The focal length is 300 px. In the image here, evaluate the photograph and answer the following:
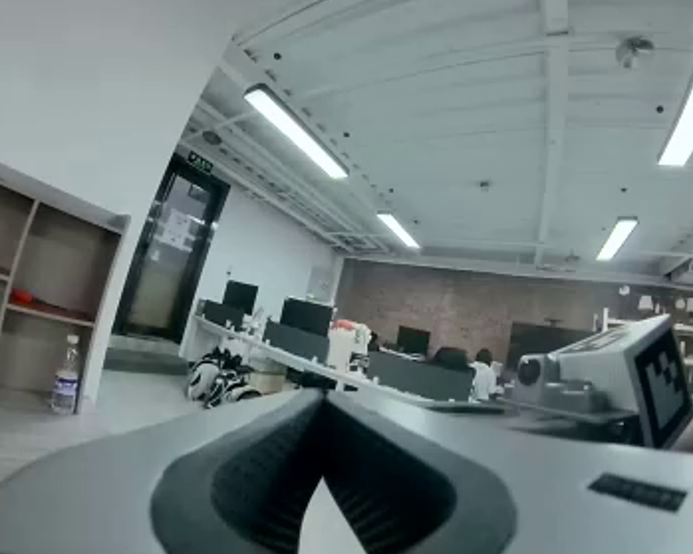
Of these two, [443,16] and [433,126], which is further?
[433,126]

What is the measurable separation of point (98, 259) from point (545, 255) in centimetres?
546.5

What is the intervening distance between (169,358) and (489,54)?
14.311 feet

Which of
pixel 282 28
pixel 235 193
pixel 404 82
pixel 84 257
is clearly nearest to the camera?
pixel 84 257

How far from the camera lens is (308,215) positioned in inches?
192.28

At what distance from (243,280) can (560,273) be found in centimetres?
502.9

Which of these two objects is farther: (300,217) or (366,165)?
(300,217)

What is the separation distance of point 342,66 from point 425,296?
399.4 cm

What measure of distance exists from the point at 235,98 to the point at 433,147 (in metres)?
1.976

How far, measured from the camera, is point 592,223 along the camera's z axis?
3.159m

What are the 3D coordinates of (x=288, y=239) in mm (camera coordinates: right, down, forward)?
(-996, -652, 5071)

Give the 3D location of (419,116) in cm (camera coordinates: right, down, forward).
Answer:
(65.3, -137.3, 234.5)

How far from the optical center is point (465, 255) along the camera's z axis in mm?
4959

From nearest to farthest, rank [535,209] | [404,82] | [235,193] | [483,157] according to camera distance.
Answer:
[404,82], [483,157], [535,209], [235,193]

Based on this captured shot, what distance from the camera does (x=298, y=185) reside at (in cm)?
389.2

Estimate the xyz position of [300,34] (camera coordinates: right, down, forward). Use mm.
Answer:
(-296, -1722, 1724)

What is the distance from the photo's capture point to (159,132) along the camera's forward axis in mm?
858

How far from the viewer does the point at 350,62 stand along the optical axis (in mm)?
1917

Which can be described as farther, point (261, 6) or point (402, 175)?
point (402, 175)

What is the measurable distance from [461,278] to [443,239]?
2.445ft

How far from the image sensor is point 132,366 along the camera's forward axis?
282.8 cm

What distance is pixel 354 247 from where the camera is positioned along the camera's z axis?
542.1 cm

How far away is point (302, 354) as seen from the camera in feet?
9.187
